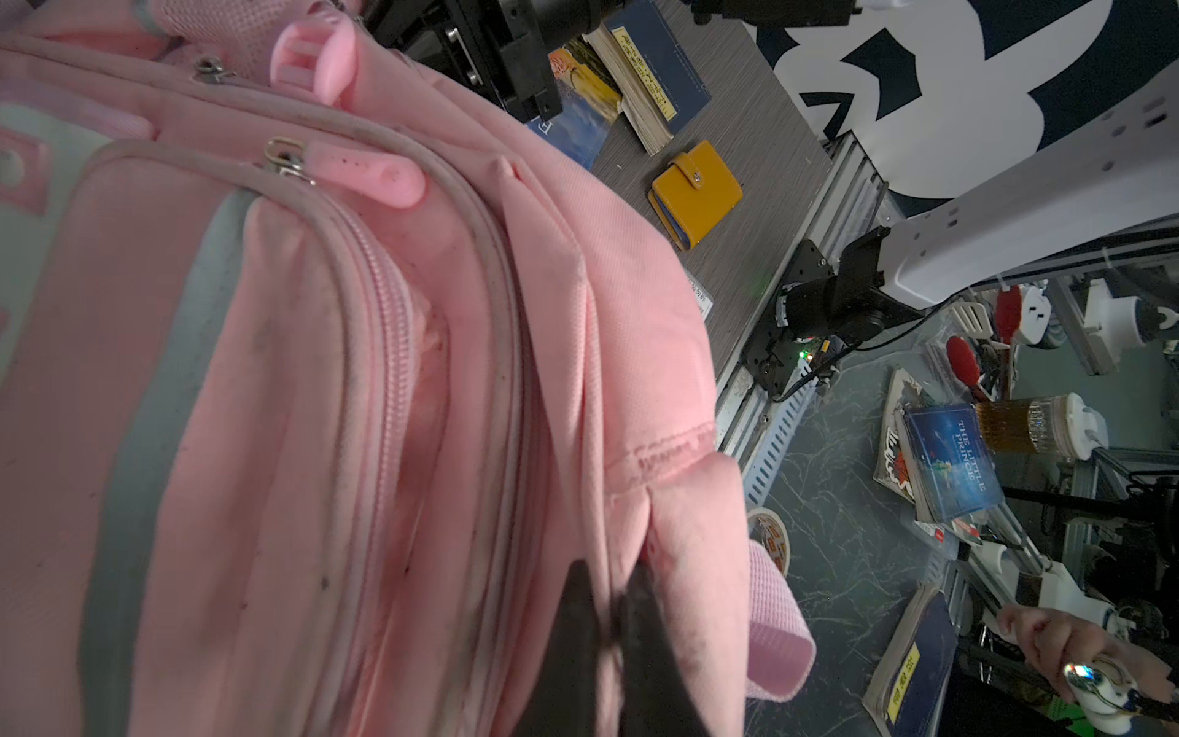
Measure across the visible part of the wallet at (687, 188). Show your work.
True size ≈ 7.7 cm
Edge pixels: (668, 169), (719, 220)
Apparent size = √((719 - 668)² + (220 - 169)²) = 72 px
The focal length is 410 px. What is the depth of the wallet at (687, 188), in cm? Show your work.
Depth = focal length · true size / apparent size = 410 · 7.7 / 72 = 43.8 cm
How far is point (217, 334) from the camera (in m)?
0.092
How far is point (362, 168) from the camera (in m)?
0.105
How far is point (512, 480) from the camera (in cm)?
9.8
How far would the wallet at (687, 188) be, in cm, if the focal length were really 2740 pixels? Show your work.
Depth = focal length · true size / apparent size = 2740 · 7.7 / 72 = 293.0 cm
